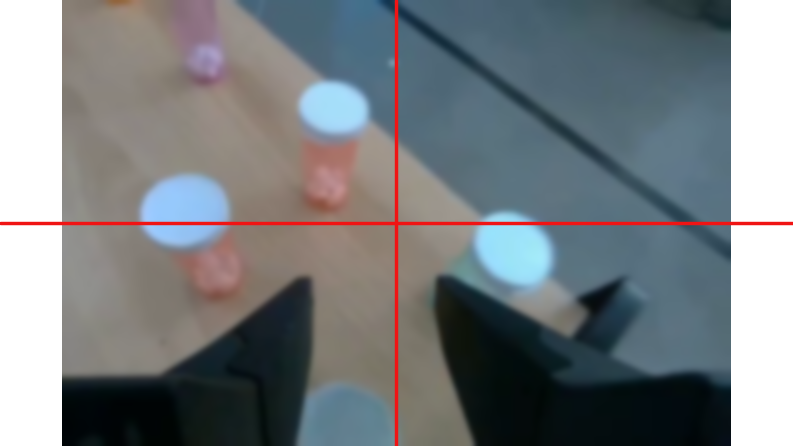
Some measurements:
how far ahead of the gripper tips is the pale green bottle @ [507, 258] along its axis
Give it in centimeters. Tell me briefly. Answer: The pale green bottle @ [507, 258] is 2 cm ahead.
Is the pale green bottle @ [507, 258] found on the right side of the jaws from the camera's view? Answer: Yes.
